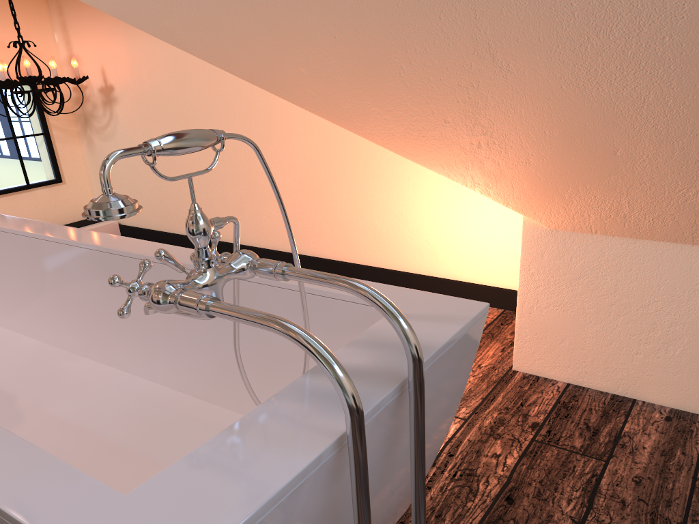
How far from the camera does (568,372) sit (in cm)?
210

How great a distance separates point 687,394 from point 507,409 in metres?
0.55

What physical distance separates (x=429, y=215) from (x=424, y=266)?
26 centimetres

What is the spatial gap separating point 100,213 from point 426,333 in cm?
55

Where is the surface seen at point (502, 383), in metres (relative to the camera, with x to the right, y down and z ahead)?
(0.54, 0.34, 2.14)

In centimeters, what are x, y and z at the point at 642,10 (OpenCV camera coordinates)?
(58, -54, 119)

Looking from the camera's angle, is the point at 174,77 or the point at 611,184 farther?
the point at 174,77

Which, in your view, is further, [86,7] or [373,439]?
[86,7]

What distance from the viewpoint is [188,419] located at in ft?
4.89

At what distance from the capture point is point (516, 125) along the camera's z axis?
1.59 m

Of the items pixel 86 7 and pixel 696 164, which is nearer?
pixel 696 164

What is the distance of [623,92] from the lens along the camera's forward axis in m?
1.37

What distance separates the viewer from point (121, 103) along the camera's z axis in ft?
12.2

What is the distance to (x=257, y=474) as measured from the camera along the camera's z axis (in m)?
0.71

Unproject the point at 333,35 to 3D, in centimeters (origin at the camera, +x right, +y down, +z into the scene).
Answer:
(-4, -66, 159)

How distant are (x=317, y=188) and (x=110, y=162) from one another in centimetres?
239

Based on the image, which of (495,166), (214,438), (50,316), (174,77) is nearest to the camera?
(214,438)

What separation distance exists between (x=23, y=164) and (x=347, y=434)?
147 inches

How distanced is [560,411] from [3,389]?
1.67 meters

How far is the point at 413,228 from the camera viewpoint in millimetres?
2864

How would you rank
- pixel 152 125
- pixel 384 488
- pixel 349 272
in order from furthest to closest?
pixel 152 125
pixel 349 272
pixel 384 488

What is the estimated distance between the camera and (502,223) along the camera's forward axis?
2.60 meters

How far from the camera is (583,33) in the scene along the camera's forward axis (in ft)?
4.21
